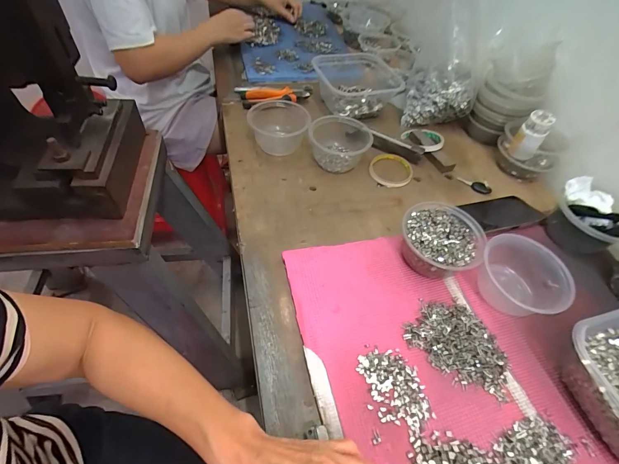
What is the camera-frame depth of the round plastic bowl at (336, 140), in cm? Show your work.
Edge pixels: (308, 138), (373, 138)
Actual span across the line of sight ≈ 12.5 cm
Span in pixels = 373 - 308 = 65 px
Focal length ≈ 320 px
Distance = focal length * actual span / span in pixels = 320 * 12.5 / 65 = 61.5 cm
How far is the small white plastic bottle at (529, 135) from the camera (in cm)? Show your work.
Edge pixels: (548, 111), (514, 158)
Actual span across the line of sight ≈ 10.6 cm
Span in pixels = sqrt((548 - 514)^2 + (158 - 111)^2) = 58 px
Distance = focal length * actual span / span in pixels = 320 * 10.6 / 58 = 58.5 cm
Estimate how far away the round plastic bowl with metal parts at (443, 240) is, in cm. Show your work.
Edge pixels: (401, 240), (487, 240)
Actual span across the line of sight ≈ 12.6 cm
Span in pixels = 487 - 401 = 86 px
Distance = focal length * actual span / span in pixels = 320 * 12.6 / 86 = 46.9 cm
